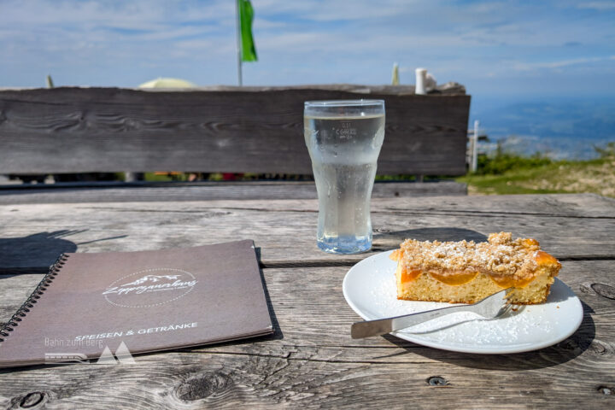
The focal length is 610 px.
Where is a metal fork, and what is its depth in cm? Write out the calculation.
Location: (408, 320)
Endpoints: (350, 332), (507, 301)
Span in pixels = sqrt((507 - 350)**2 + (332 - 301)**2) = 160 px
True span ~ 11.8 cm
Depth = focal length * true span / span in pixels = 610 * 11.8 / 160 = 45.0 cm
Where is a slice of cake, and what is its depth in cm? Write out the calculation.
Location: (474, 270)
Endpoints: (395, 272), (558, 270)
Span in pixels = sqrt((558 - 395)**2 + (272 - 270)**2) = 163 px
True span ~ 13.6 cm
Depth = focal length * true span / span in pixels = 610 * 13.6 / 163 = 50.9 cm
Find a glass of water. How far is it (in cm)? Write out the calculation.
Location: (344, 168)
Endpoints: (344, 102), (344, 252)
Span in pixels = 252 - 102 = 150 px
True span ~ 16.6 cm
Depth = focal length * true span / span in pixels = 610 * 16.6 / 150 = 67.5 cm
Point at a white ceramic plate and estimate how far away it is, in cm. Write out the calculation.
Location: (462, 326)
Endpoints: (344, 294), (571, 333)
Span in pixels = sqrt((571 - 344)**2 + (333 - 294)**2) = 230 px
True span ~ 17.5 cm
Depth = focal length * true span / span in pixels = 610 * 17.5 / 230 = 46.4 cm
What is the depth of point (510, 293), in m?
0.494
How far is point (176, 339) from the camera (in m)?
0.460
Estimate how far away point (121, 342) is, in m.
0.457
